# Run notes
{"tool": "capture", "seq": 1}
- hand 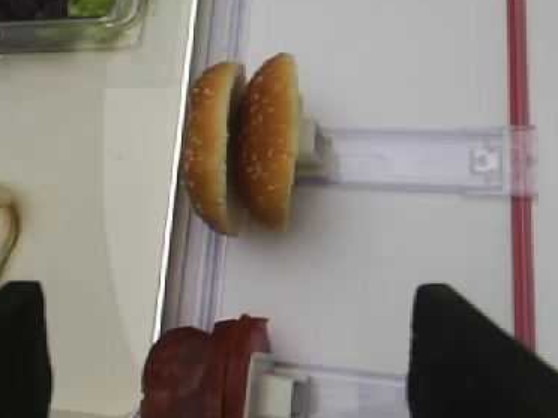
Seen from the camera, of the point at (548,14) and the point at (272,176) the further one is the point at (548,14).
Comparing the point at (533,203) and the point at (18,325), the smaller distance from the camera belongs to the point at (18,325).
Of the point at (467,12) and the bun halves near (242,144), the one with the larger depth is the point at (467,12).
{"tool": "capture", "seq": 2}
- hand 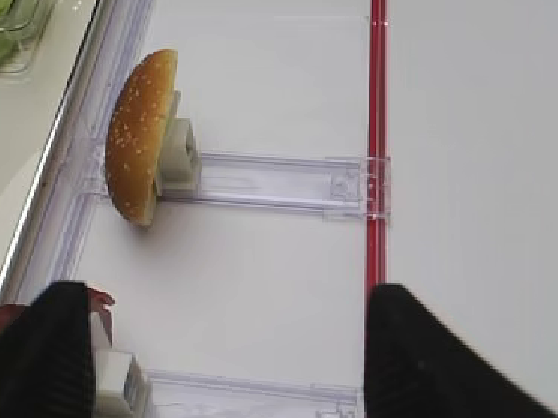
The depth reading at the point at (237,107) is 451 mm.
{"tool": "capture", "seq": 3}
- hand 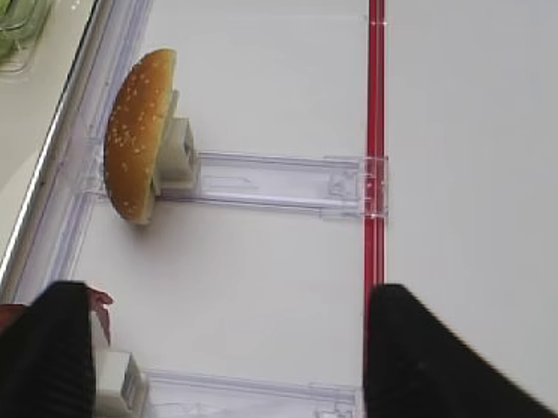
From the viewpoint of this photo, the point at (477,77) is 463 mm away.
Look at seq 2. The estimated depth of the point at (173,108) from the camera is 371 mm.
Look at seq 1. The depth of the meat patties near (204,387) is 353 mm.
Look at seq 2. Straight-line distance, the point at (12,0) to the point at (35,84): 56 mm.
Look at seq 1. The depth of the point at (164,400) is 354 mm.
